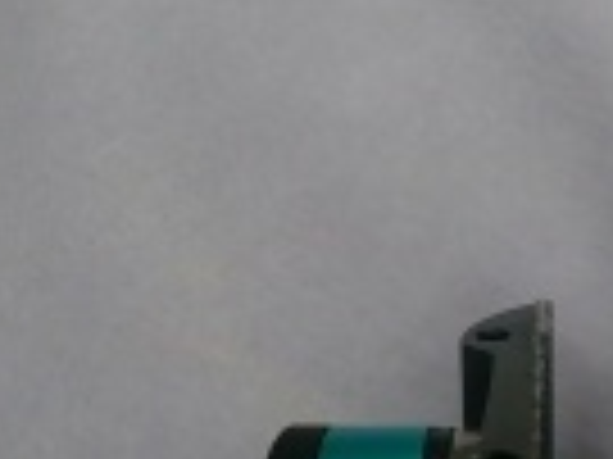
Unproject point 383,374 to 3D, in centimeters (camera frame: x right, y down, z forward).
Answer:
(0.9, 1.7, 11.7)

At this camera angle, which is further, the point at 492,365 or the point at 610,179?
the point at 610,179

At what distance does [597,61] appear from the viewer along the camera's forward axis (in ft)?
0.462

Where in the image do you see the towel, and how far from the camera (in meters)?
(265, 84), 0.162 meters

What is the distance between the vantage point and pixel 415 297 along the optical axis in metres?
0.124

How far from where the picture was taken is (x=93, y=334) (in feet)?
0.439

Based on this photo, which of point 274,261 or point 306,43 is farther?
point 306,43

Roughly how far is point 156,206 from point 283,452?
7.4 cm

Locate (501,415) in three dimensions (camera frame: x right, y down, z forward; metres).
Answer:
(0.015, 0.015, 0.077)

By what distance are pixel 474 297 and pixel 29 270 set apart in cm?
6.2

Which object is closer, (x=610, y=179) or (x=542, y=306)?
(x=542, y=306)

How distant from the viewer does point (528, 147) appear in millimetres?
135

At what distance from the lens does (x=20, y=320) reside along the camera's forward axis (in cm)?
14.0

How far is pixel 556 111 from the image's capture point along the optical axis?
0.137 meters

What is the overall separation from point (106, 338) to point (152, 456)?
2.0 cm

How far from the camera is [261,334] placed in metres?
0.127

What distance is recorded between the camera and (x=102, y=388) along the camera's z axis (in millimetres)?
127
